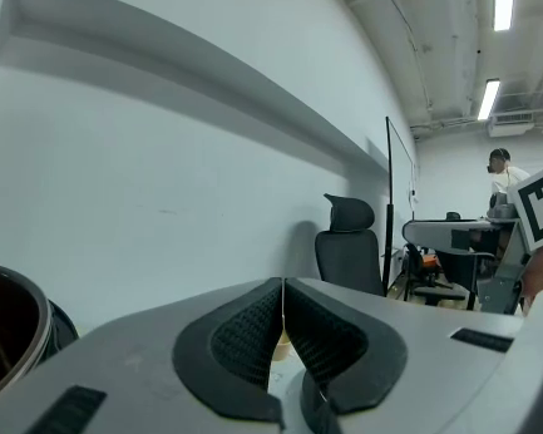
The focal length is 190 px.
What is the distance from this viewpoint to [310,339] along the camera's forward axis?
0.090 metres

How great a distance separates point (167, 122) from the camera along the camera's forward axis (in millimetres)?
449

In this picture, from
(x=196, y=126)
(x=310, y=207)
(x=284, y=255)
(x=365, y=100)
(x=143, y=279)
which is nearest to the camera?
(x=143, y=279)

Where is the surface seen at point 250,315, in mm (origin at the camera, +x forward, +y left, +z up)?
(85, 10, -46)

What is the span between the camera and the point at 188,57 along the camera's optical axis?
1.271 feet

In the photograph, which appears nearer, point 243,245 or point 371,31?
point 243,245

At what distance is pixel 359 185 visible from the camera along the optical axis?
137.2cm

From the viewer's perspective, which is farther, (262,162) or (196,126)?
(262,162)

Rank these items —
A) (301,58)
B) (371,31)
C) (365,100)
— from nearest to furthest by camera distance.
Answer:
(301,58) → (365,100) → (371,31)

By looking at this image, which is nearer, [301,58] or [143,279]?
[143,279]

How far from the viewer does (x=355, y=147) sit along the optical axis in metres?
0.985

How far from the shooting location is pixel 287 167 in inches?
31.47

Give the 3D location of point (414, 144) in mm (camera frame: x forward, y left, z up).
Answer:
(3339, -3156, 1488)

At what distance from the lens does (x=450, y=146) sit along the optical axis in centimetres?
302.7

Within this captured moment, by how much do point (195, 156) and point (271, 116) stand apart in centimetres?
37.7

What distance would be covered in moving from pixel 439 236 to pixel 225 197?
1.835 feet

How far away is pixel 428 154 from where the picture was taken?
135.14 inches

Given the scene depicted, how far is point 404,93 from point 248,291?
3.531 metres

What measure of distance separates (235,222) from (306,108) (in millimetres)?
504

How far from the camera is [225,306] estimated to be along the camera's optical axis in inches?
3.25

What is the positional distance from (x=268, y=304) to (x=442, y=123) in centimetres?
470.4

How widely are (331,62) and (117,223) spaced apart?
1.106 metres

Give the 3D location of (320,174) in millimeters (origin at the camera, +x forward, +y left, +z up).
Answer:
(985, -266, 224)
